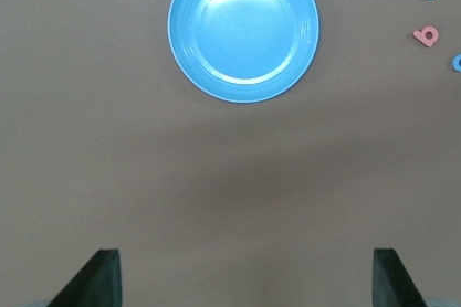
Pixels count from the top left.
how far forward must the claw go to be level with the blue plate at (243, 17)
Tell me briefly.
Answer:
Still 16.8in.
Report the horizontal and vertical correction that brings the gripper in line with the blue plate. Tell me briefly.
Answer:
1.3in left and 5.2in up, roughly.
